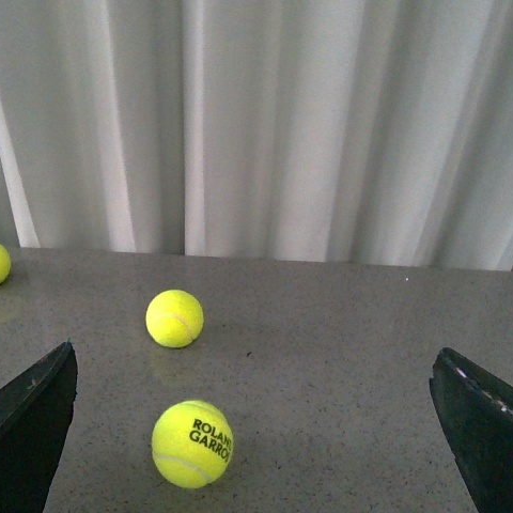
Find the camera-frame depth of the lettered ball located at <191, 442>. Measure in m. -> 0.33 metres or so.
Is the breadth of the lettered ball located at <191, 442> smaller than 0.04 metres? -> No.
